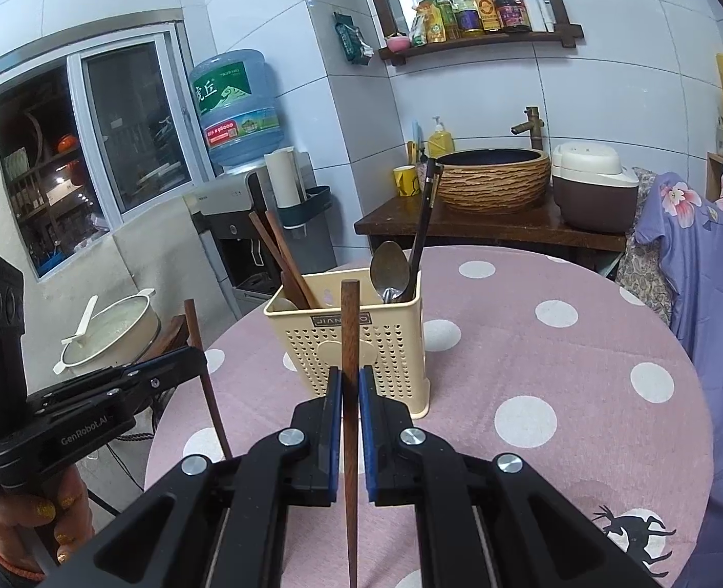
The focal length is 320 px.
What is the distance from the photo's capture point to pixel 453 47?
2.734 ft

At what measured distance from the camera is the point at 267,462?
0.07m

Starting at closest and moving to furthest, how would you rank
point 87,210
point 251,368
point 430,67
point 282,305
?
point 282,305
point 251,368
point 87,210
point 430,67

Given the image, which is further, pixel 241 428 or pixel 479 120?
pixel 479 120

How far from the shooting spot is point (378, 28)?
93.0 centimetres

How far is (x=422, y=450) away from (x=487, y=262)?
22.56 inches

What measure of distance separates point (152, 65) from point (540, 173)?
1384mm

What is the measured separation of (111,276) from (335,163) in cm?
83.0

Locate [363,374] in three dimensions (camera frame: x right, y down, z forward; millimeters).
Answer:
(1, 30, 114)

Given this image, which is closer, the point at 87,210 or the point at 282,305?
the point at 282,305

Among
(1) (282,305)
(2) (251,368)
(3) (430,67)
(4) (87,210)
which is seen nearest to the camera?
(1) (282,305)

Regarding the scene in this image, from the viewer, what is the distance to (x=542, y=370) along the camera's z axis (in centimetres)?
33.5

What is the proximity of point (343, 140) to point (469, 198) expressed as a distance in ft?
1.41

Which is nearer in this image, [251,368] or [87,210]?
[251,368]

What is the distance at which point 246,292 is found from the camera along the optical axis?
112.1cm

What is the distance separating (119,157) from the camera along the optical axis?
77.4 cm

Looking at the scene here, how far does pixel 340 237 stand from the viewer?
1.14 metres

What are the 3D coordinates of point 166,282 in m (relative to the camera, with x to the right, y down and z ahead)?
(-0.681, -0.040, 0.949)

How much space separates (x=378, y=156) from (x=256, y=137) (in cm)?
44.0

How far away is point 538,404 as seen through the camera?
295mm

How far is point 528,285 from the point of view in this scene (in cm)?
49.0

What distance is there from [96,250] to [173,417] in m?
0.72

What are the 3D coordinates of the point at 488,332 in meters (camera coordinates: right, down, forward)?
(0.180, 0.054, 0.420)
